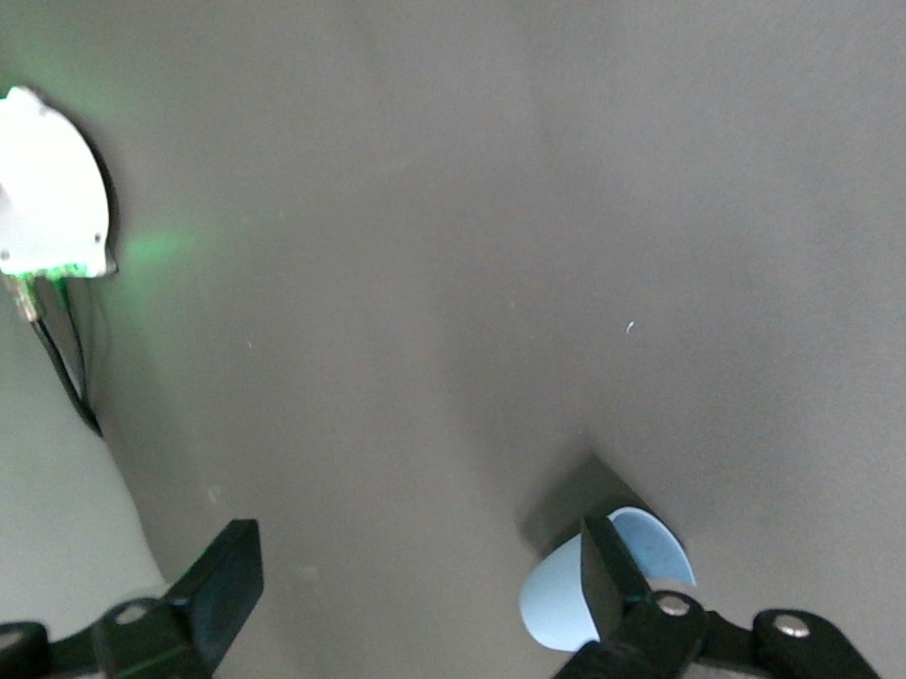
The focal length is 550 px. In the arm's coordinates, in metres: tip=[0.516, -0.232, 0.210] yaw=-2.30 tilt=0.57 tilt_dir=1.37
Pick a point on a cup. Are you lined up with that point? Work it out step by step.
Cup: at (554, 597)
Going straight down, the gripper lands at: (605, 336)
Error right in the picture ≈ -0.007 m
Error up in the picture ≈ -0.163 m
Picture right, in the arm's axes = (cos(yaw), sin(yaw)) = (cos(-2.30), sin(-2.30)) = (-0.666, -0.746)
Picture up, in the arm's axes = (-sin(yaw), cos(yaw)) = (0.746, -0.666)
Move = error right × picture right + error up × picture up = -0.007 × (-0.666, -0.746) + (-0.163) × (0.746, -0.666) = (-0.117, 0.114) m
New position = tip + move = (0.516, -0.232) + (-0.117, 0.114) = (0.399, -0.118) m
Length of the move = √((-0.117)² + 0.114²) = 0.163 m
Lined up (within 0.02 m)? 0.163 ≥ 0.02, so no
